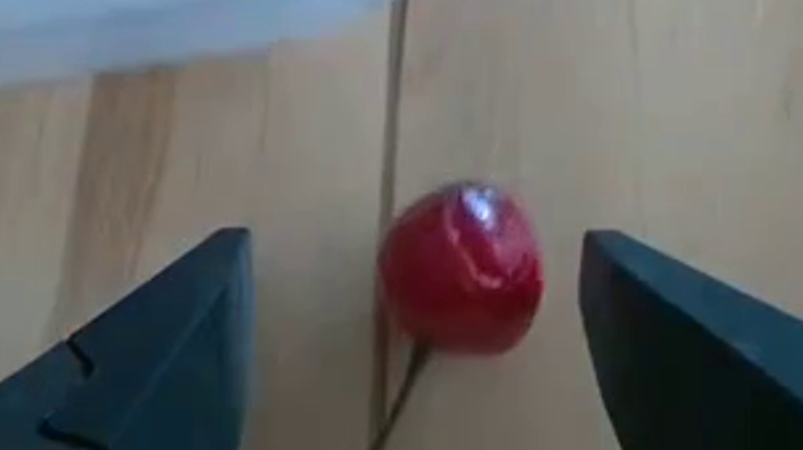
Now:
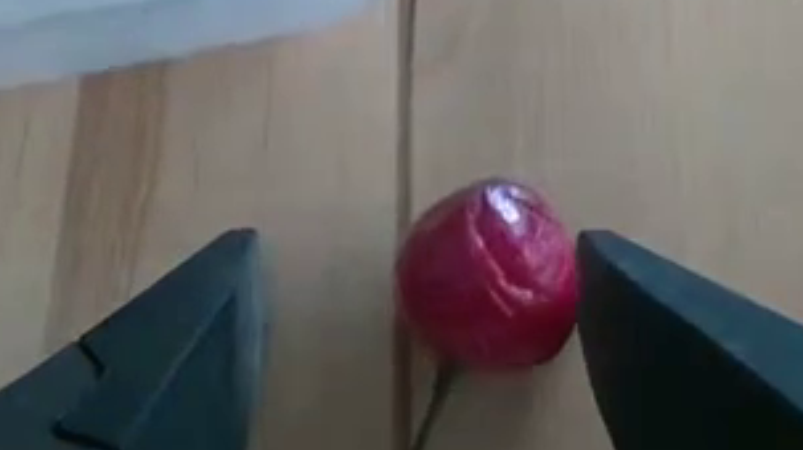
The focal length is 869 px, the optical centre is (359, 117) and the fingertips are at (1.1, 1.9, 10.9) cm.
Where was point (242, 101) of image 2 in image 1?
[242, 102]
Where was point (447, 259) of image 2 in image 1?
[424, 253]
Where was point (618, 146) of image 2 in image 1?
[585, 155]
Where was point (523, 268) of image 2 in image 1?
[492, 260]
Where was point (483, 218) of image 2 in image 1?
[458, 215]
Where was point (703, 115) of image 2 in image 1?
[663, 130]
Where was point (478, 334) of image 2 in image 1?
[450, 319]
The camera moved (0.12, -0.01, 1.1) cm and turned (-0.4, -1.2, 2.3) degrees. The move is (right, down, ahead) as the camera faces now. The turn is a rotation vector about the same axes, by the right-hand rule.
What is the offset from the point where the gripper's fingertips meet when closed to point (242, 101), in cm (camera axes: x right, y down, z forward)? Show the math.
In image 1: (242, 102)
Lens distortion: small
Corrected for the turn = (242, 102) rotated by (0.4, 1.2, -2.3) degrees = (260, 100)
Parallax in x = 260 − 242 = 18 px
Pixels from centre = 260 − 359 = -99 px
Depth = (focal length × move right − pixels from centre × move ahead) ÷ parallax = (869 × 0.12 − (-99) × 1.1) ÷ 18 = (104.28 − (-108.9)) ÷ 18 = 213.18 ÷ 18 = 11.8 cm
Right of the camera = (x − centre x) × depth ÷ focal length = (242 − 359) × 11.8 ÷ 869 = -1.6 cm
Down from the camera = (y − centre y) × depth ÷ focal length = (101 − 117) × 11.8 ÷ 869 = -0.2 cm
Offset = (right, down, depth) − fingertips = (-1.6, -0.2, 11.8) − (1.1, 1.9, 10.9) = (-2.7, -2.1, 0.9) cm
Is that point where the fingertips would close? no
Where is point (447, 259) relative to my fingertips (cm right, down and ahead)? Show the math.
In image 1: (424, 253)
Lens distortion: small
Corrected for the turn = (424, 253) rotated by (0.4, 1.2, -2.3) degrees = (448, 244)
Parallax in y = 244 − 259 = -15 px
Pixels from centre = 244 − 117 = 127 px
Depth = (focal length × move down − pixels from centre × move ahead) ÷ parallax = (869 × (-0.01) − 127 × 1.1) ÷ (-15) = (-8.69 − 139.7) ÷ (-15) = -148.39 ÷ (-15) = 9.9 cm
Right of the camera = (x − centre x) × depth ÷ focal length = (447 − 359) × 9.9 ÷ 869 = 1.0 cm
Down from the camera = (y − centre y) × depth ÷ focal length = (259 − 117) × 9.9 ÷ 869 = 1.6 cm
Offset = (right, down, depth) − fingertips = (1.0, 1.6, 9.9) − (1.1, 1.9, 10.9) = (-0.1, -0.3, -1.0) cm
Is that point where the fingertips would close? yes
